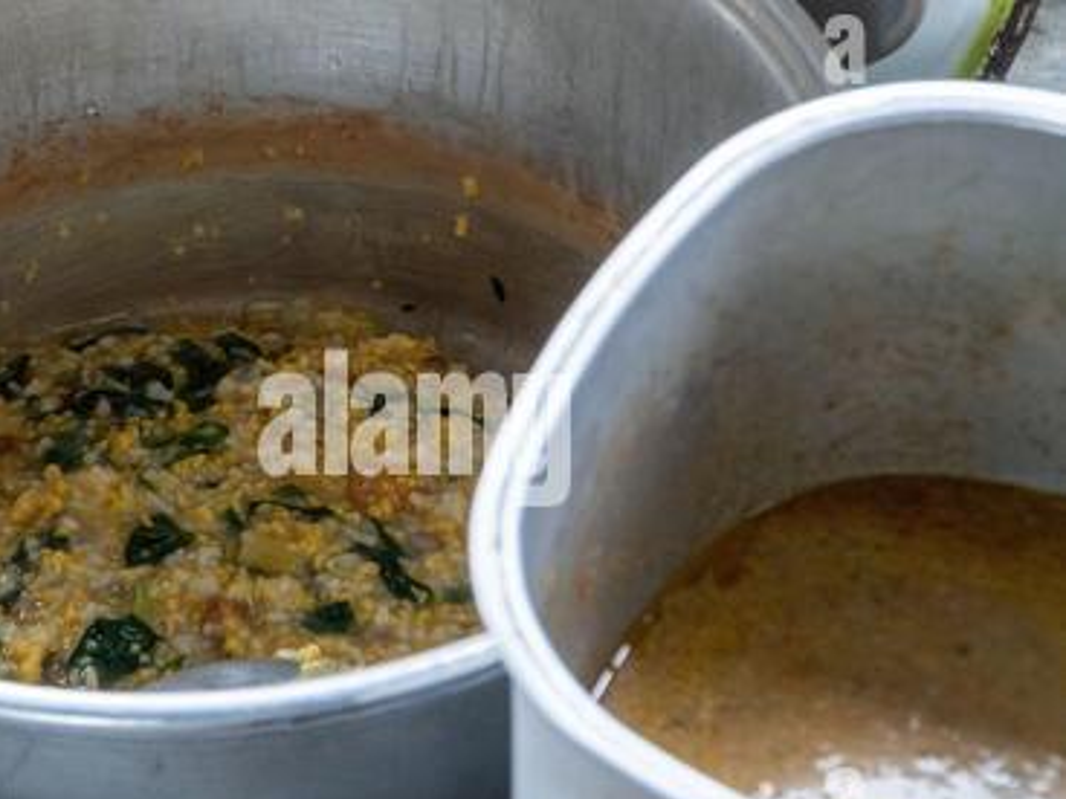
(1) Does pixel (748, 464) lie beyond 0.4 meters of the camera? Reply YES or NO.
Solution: YES
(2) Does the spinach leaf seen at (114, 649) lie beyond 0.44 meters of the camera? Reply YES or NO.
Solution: YES
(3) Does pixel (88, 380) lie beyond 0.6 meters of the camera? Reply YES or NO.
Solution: YES
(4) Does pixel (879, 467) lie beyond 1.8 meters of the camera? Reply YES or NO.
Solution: NO
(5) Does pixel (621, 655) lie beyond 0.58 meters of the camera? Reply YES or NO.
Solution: YES
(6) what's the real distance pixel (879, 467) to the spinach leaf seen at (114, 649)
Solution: ~319 millimeters
